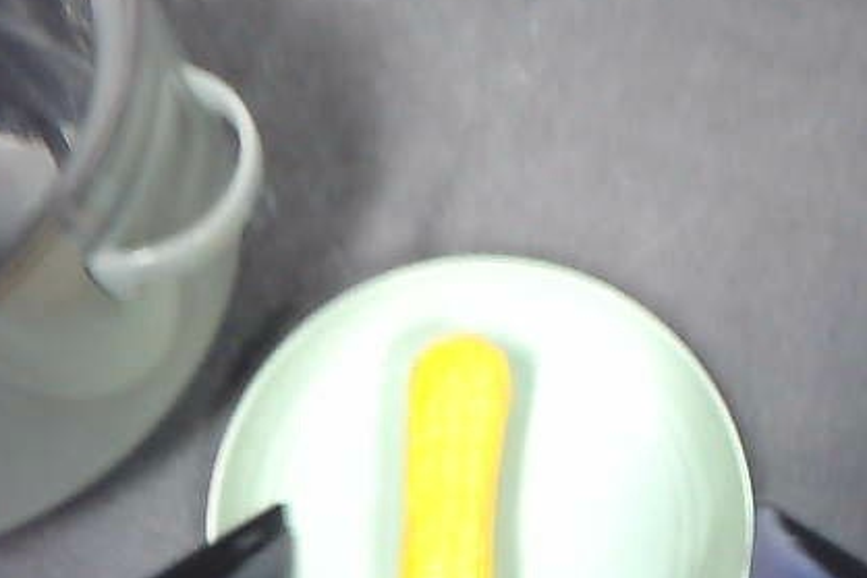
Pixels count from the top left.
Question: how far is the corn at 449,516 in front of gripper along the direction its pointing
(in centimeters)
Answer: 16.8 centimeters

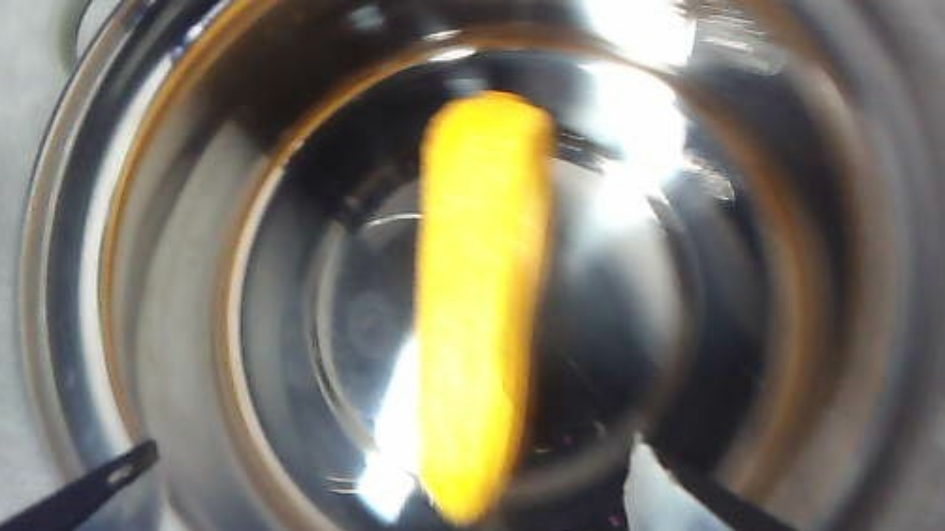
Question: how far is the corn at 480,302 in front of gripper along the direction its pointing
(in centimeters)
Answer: 11.1 centimeters

